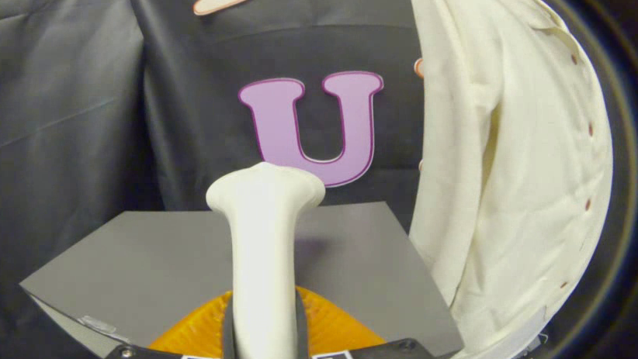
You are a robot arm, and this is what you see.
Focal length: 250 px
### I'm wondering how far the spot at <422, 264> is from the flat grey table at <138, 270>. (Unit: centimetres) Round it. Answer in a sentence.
The distance separating the flat grey table at <138, 270> and the spot at <422, 264> is roughly 34 cm.

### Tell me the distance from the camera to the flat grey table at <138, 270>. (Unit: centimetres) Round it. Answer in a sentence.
The camera is separated from the flat grey table at <138, 270> by 24 cm.

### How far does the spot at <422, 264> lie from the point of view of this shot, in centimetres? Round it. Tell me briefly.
The depth of the spot at <422, 264> is 25 cm.

